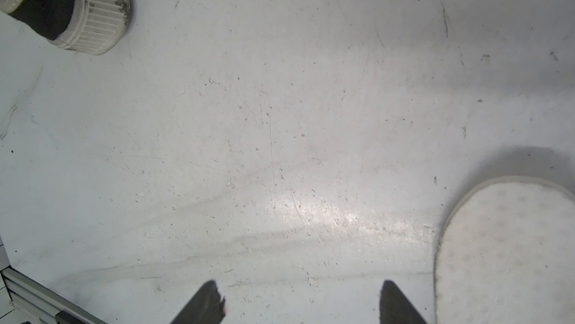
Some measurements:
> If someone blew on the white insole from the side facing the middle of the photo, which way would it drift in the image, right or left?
Right
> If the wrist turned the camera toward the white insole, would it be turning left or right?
Right
